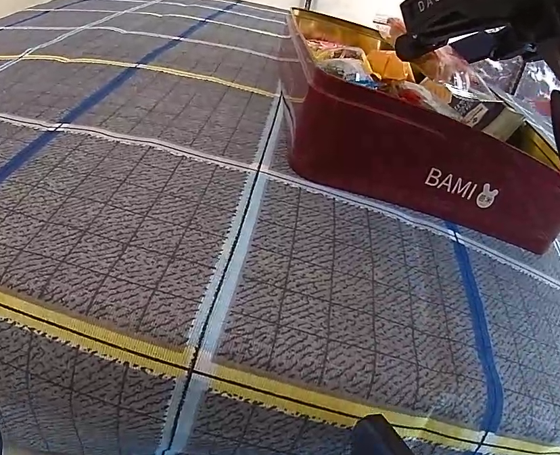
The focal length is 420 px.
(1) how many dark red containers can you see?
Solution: there's just one dark red container.
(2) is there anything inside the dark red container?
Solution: yes, it's filled with a bunch of small items, some in shiny wrapping.
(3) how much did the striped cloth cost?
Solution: i can't tell what the cloth cost from the photo.
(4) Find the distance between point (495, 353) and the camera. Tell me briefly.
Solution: Depth: 5.8in.
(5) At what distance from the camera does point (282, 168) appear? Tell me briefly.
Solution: It's roughly 8.1in from the lens.
